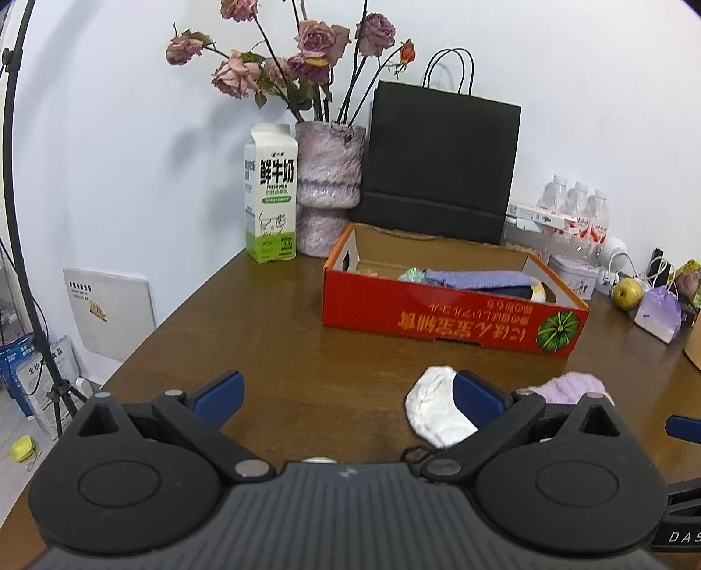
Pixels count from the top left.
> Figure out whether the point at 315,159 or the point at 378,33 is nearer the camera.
The point at 378,33
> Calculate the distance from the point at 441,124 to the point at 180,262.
0.665 m
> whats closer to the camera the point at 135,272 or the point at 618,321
The point at 618,321
